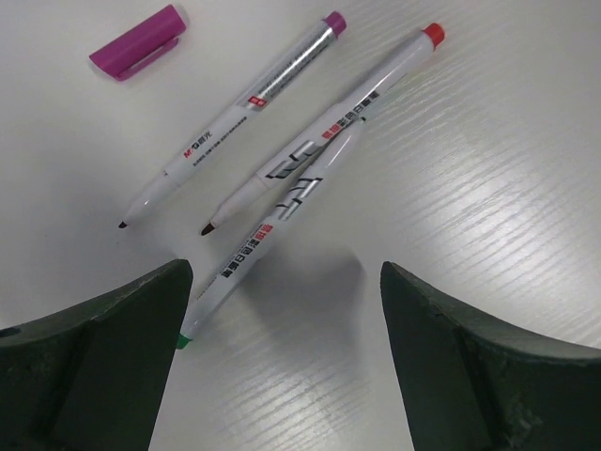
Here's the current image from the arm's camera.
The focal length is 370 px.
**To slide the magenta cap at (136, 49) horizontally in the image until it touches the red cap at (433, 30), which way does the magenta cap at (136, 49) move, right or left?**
right

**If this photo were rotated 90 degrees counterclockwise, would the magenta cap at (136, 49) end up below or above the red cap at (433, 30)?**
below

